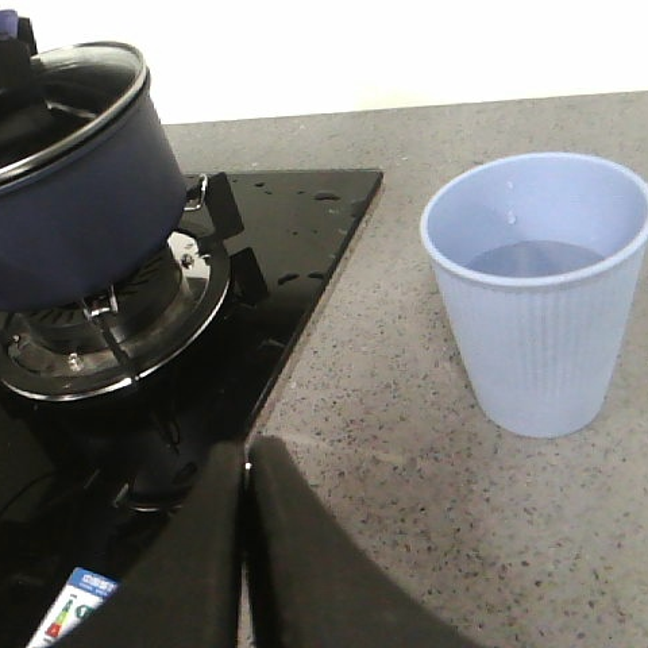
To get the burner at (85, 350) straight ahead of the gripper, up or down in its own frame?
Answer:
down
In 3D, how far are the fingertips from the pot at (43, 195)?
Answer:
25.9 centimeters
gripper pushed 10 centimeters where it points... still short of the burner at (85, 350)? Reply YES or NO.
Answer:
YES
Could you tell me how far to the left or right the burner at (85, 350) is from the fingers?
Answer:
10.2 centimeters to the left
